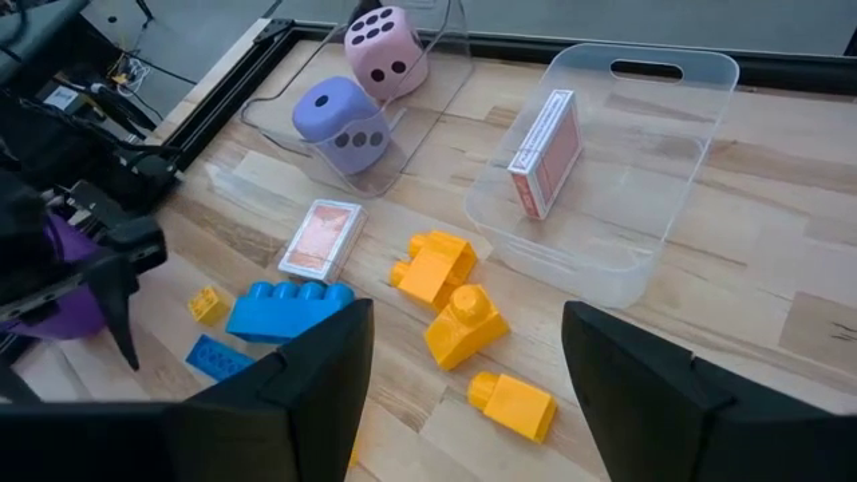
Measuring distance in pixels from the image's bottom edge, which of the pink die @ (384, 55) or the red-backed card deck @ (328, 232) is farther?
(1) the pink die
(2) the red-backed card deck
(1) the pink die
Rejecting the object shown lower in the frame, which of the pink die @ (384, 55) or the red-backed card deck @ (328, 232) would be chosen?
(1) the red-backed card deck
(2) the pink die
(2) the pink die
